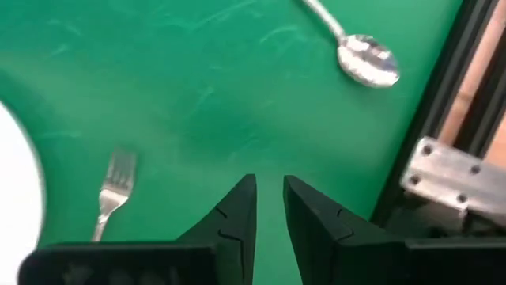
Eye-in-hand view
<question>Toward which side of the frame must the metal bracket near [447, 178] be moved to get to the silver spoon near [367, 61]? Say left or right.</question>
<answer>left</answer>
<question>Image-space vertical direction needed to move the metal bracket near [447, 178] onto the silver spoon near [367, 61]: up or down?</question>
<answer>up</answer>
